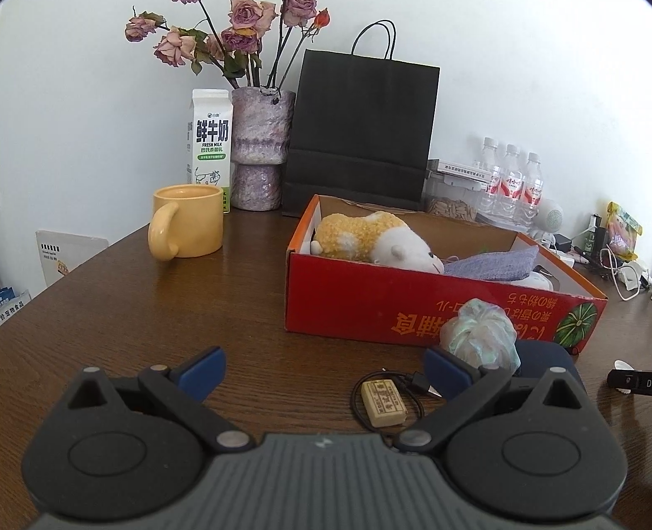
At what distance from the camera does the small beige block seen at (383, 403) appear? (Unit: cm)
approximately 17.6 cm
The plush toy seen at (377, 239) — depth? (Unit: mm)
approximately 303 mm
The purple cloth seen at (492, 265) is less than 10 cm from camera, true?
no
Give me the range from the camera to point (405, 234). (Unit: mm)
approximately 295 mm
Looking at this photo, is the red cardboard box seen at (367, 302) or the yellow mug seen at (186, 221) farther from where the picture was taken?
the yellow mug
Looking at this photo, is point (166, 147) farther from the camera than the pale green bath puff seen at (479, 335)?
yes
